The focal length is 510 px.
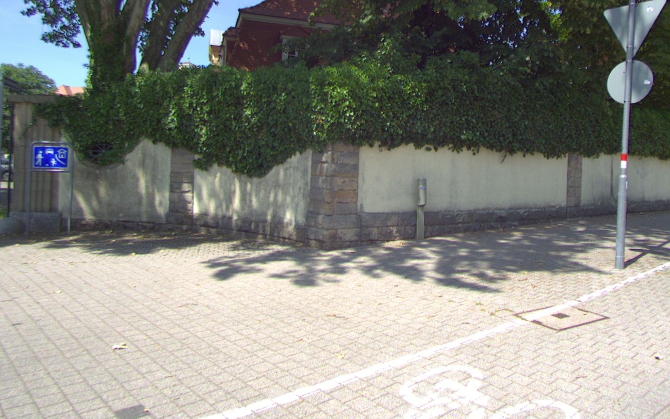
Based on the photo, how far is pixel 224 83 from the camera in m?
10.2

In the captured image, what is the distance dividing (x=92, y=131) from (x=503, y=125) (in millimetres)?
8787

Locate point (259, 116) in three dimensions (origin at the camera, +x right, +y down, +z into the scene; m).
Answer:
(-1.43, -1.70, 9.75)

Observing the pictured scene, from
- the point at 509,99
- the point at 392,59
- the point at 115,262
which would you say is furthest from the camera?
the point at 509,99

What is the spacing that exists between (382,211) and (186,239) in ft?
12.2

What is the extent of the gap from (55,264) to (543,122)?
30.6 feet

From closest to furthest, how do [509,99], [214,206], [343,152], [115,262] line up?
[115,262]
[343,152]
[509,99]
[214,206]

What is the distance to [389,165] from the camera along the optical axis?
9.12 metres

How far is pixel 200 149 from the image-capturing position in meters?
10.7

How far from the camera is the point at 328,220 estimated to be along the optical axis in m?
8.52

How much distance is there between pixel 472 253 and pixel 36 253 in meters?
6.94

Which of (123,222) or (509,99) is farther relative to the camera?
(123,222)

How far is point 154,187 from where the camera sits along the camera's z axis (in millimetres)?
11399

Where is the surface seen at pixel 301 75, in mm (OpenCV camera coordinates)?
(-572, -2268, 8931)

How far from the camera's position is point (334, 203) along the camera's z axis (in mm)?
8588

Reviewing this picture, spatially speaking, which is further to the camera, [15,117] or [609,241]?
[15,117]

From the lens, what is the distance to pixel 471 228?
10.2m

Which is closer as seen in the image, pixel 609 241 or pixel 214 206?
pixel 609 241

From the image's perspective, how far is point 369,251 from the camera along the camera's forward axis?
325 inches

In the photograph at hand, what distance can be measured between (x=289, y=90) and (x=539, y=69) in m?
5.89

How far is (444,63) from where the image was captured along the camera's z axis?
9486 mm

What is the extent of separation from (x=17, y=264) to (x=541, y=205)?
9850 mm

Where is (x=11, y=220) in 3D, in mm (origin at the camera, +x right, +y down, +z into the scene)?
(-6762, 194, 11195)
